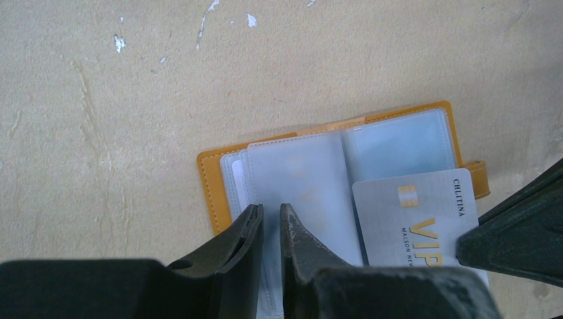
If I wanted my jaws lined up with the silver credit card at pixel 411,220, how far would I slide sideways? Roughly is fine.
3 inches right
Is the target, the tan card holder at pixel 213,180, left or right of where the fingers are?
left
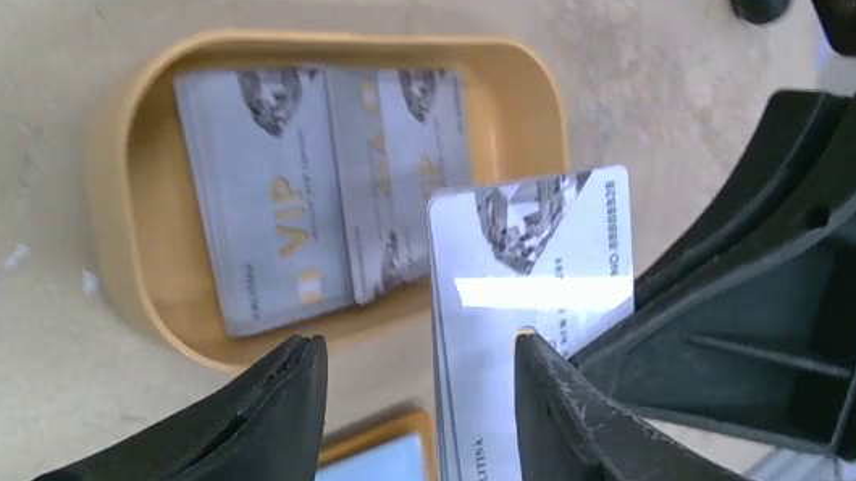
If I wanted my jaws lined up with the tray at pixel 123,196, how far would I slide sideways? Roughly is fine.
3 inches left
